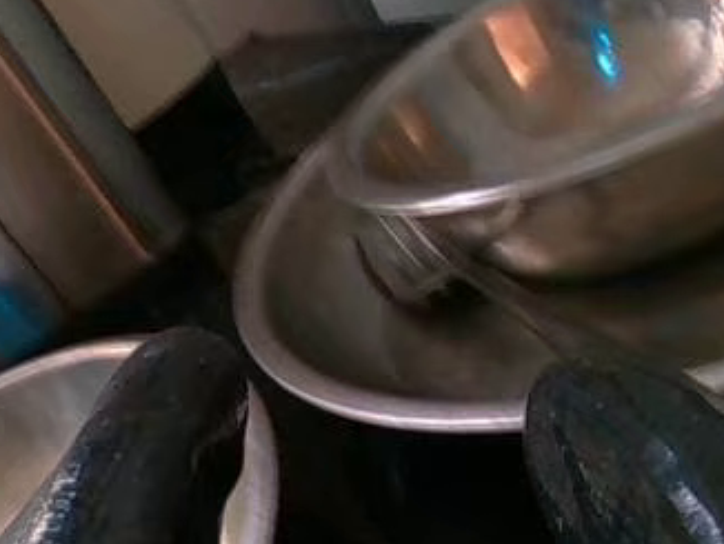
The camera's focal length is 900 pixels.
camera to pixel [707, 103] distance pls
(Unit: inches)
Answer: 6.0
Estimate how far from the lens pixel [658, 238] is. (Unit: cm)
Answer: 17.9
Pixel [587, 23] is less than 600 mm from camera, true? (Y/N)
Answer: Y
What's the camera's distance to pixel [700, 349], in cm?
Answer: 17.0
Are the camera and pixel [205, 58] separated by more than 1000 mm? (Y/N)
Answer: N
